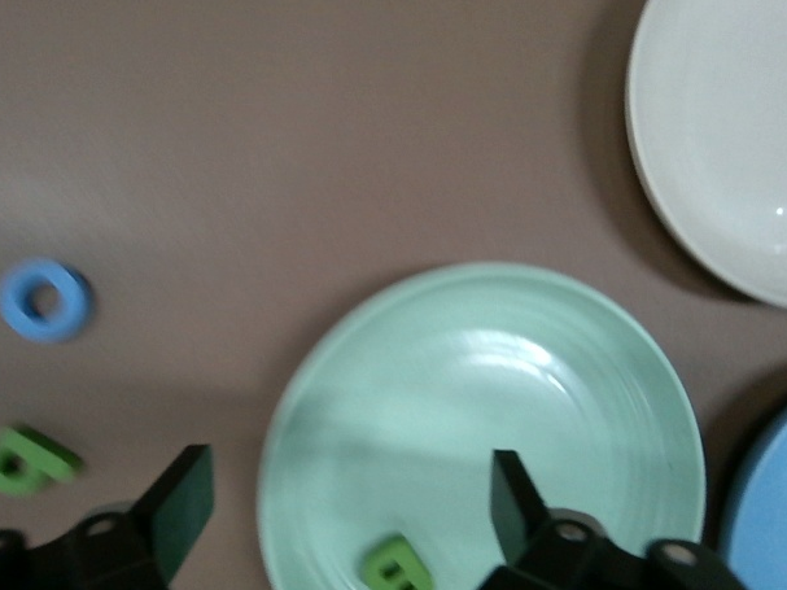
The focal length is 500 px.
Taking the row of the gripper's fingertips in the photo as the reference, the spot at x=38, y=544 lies below it.
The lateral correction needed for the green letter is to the left.
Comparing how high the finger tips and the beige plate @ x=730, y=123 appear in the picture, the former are lower.
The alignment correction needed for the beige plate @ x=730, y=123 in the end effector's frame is 0.18 m to the right and 0.14 m up.
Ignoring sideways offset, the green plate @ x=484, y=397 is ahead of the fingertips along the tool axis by 0.07 m.
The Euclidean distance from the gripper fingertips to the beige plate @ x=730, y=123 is 0.25 m.
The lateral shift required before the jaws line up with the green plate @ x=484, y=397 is 0.06 m to the right.
